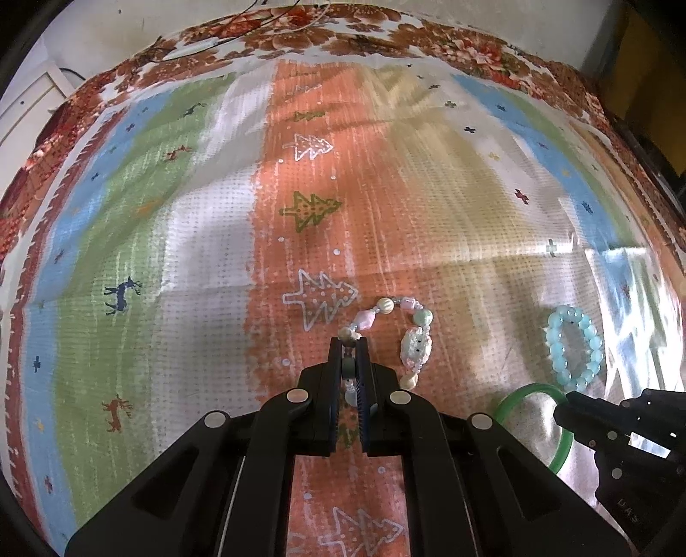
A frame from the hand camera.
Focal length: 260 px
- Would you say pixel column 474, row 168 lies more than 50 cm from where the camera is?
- no
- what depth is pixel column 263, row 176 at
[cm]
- 18.7 cm
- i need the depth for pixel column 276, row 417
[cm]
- 6.8 cm
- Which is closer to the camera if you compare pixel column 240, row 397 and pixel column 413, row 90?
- pixel column 240, row 397
